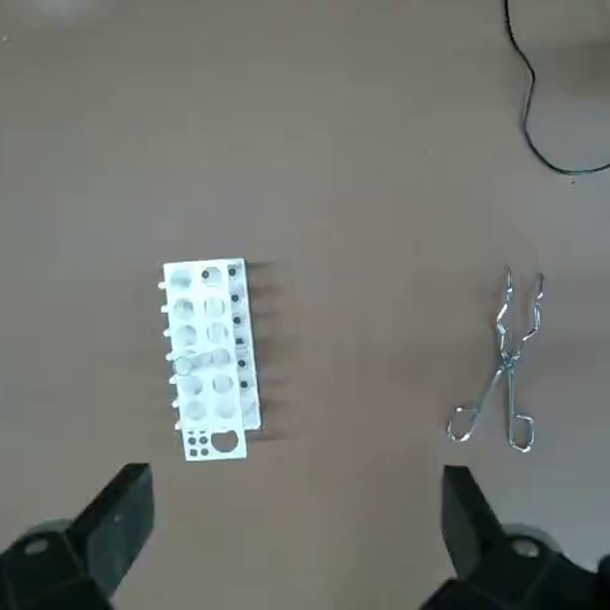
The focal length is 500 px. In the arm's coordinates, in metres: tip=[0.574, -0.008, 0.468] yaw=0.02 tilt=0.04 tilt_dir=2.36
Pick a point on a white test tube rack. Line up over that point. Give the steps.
White test tube rack: at (212, 360)
Going straight down, the gripper lands at: (337, 315)
Error right in the picture ≈ -0.133 m
Error up in the picture ≈ -0.039 m
Picture right, in the arm's axes = (cos(yaw), sin(yaw)) = (cos(0.02), sin(0.02)) = (1.000, 0.020)
Picture up, in the arm's axes = (-sin(yaw), cos(yaw)) = (-0.020, 1.000)
Move = error right × picture right + error up × picture up = -0.133 × (1.000, 0.020) + (-0.039) × (-0.020, 1.000) = (-0.132, -0.042) m
Goal = tip + move = (0.574, -0.008) + (-0.132, -0.042) = (0.442, -0.050) m
Distance to move = √((-0.132)² + (-0.042)²) = 0.139 m
Lined up before moving (within 0.02 m)? 0.139 ≥ 0.02, so no
